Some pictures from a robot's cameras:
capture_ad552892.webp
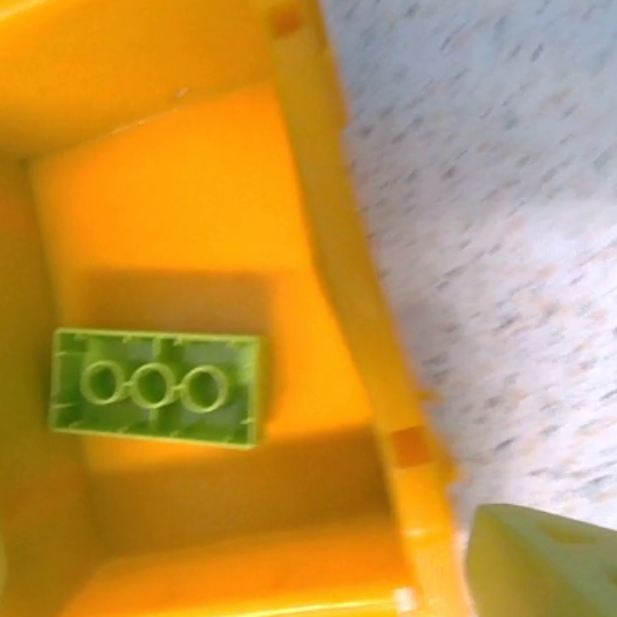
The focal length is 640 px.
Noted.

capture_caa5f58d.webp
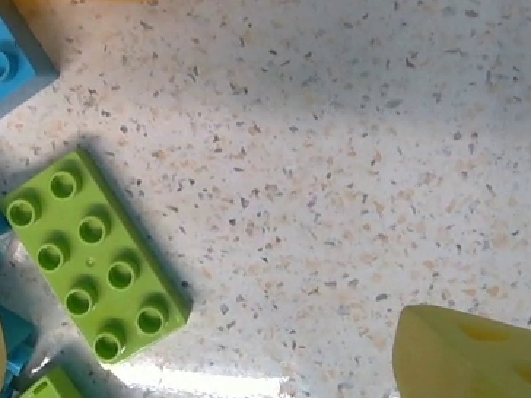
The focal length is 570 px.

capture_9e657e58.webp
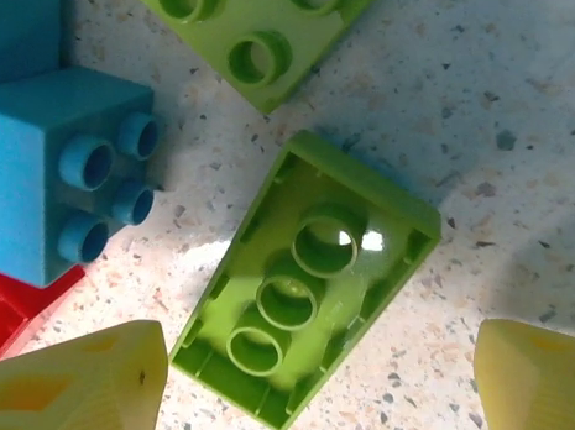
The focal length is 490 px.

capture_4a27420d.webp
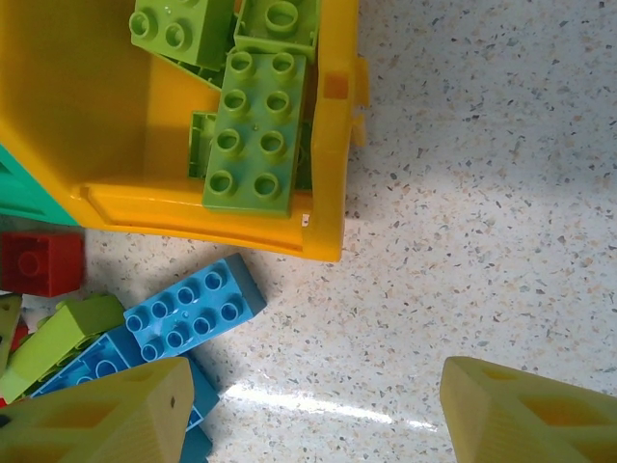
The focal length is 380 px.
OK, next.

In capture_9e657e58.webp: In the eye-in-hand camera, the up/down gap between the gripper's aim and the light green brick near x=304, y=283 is 8 mm up.
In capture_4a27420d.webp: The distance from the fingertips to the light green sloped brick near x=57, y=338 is 154 mm.
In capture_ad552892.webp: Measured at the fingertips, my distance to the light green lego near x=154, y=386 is 105 mm.
